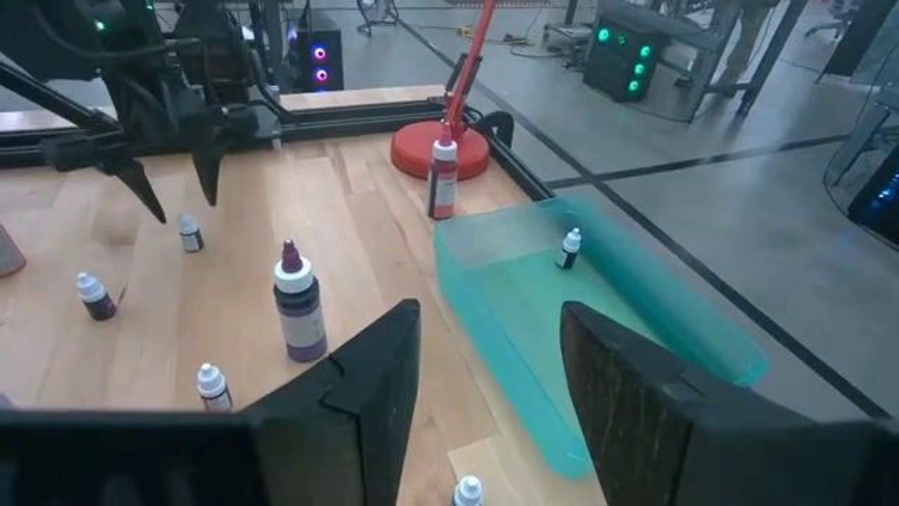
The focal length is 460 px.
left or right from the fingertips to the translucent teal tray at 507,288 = right
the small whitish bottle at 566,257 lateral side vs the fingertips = right
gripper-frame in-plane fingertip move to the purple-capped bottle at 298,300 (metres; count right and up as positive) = (-0.12, -0.10)
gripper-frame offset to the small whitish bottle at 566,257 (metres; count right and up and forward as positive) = (0.12, -0.13, 0.38)
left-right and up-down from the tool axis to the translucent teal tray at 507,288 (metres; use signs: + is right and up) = (0.05, -0.15)
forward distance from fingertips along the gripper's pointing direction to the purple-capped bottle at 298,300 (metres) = 0.22
